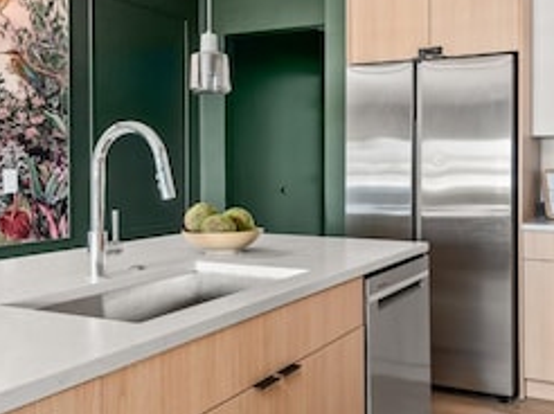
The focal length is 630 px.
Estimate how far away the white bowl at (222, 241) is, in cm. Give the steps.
Endpoints: (184, 238), (262, 233)
True size ≈ 25.6 cm
Size in the image = √((262 − 184)² + (238 − 233)²) = 78 px
Depth = focal length × true size ÷ size in the image = 630 × 25.6 ÷ 78 = 206.8 cm
